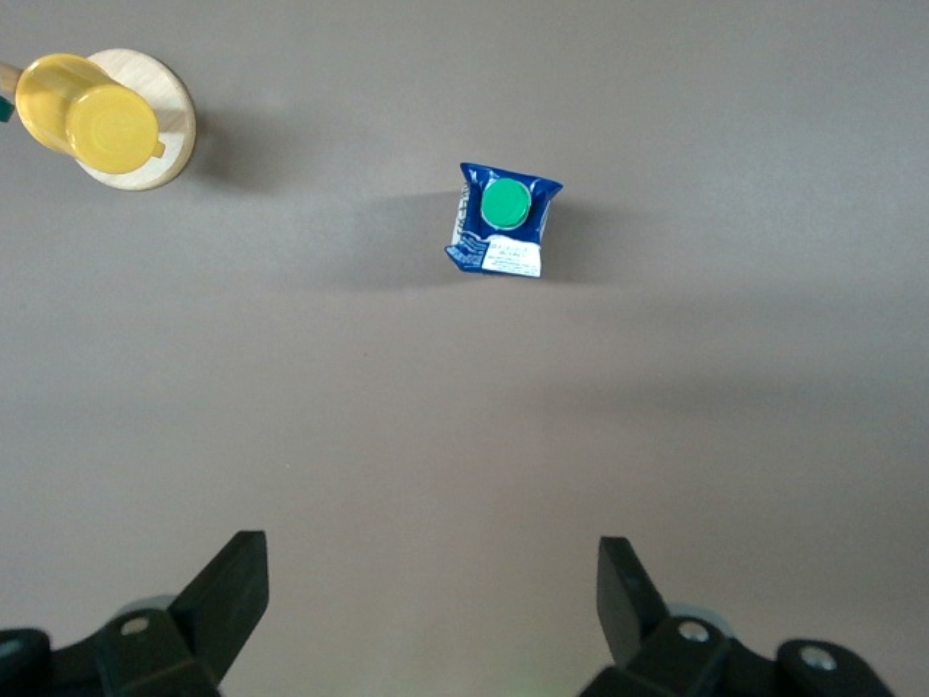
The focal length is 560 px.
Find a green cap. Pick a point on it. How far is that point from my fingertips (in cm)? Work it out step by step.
Where the fingertips would meet: pixel (433, 567), depth: about 16.4 cm
Green cap: pixel (508, 199), depth: about 36.7 cm
Forward = object depth - fingertip depth = 36.7 - 16.4 = 20.3 cm
Right of the fingertips: about 3.6 cm
Down from the fingertips: about -16.3 cm
Total distance = sqrt(forward^2 + right^2 + down^2) = sqrt(20.3^2 + 3.6^2 + (-16.3)^2) = 26.3 cm
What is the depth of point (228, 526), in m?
0.64
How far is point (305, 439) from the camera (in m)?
0.62
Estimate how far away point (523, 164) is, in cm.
55.3
